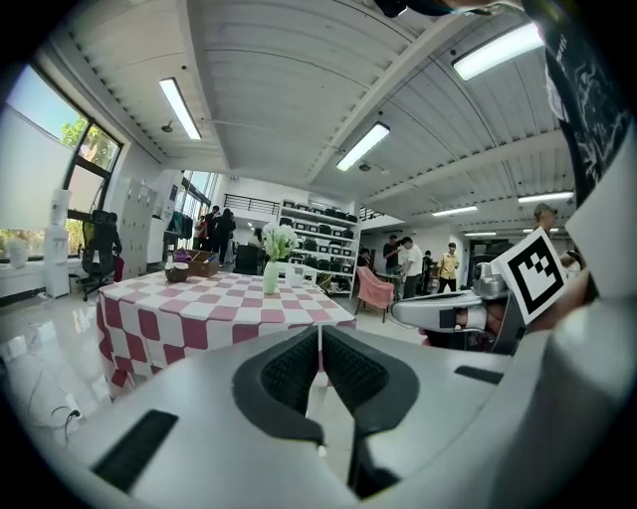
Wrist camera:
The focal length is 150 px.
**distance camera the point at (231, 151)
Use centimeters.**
about 257 cm

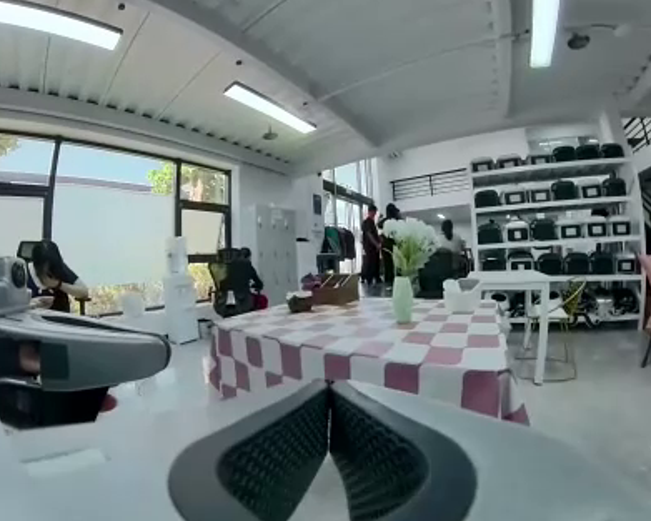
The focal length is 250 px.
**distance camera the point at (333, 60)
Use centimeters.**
about 207 cm

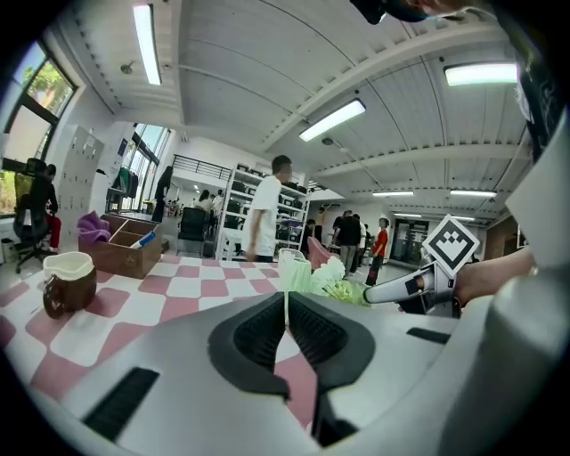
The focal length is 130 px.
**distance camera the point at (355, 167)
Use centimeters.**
about 296 cm

